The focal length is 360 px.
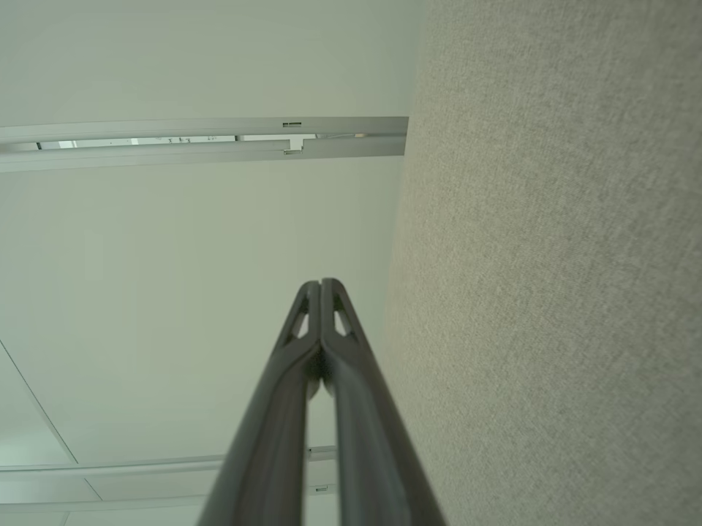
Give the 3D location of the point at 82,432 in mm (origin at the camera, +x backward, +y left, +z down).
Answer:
(-949, 780, 497)

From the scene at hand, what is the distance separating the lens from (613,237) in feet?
0.483

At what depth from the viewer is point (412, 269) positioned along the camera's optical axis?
1.215ft

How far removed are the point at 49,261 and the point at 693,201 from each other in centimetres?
95.0

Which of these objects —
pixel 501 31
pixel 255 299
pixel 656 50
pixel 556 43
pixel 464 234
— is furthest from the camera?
pixel 255 299

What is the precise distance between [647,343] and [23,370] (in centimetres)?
118.7

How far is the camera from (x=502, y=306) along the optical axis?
0.216 m

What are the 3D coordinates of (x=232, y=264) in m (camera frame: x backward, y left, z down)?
(-0.778, 0.263, 0.004)

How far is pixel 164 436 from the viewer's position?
39.93 inches

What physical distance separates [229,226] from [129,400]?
1.986 feet

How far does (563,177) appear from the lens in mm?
168

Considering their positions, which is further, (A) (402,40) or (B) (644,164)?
(A) (402,40)

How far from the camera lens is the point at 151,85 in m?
0.589

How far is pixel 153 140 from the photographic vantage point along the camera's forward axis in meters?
0.631

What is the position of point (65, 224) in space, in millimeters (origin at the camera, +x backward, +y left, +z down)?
(-667, 583, -79)

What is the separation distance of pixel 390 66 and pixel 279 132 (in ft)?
0.749

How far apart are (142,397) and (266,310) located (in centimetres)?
45.0

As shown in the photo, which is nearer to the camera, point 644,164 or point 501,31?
point 644,164

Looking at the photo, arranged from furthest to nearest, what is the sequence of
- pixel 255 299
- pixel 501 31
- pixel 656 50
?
pixel 255 299 → pixel 501 31 → pixel 656 50

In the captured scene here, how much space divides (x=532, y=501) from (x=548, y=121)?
19.6 centimetres

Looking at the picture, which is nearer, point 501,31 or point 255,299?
point 501,31

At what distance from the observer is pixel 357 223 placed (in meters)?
0.785

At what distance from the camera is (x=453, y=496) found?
0.957ft
